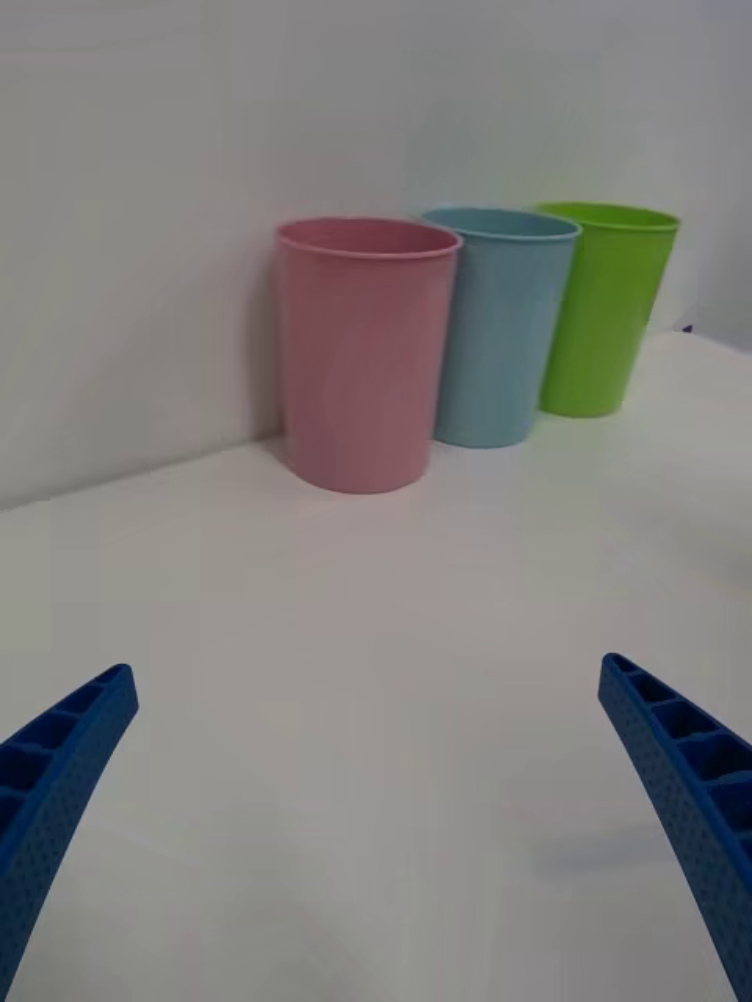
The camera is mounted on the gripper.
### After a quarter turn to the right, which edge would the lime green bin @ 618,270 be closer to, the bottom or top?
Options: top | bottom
bottom

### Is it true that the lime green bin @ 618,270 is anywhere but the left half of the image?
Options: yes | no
yes

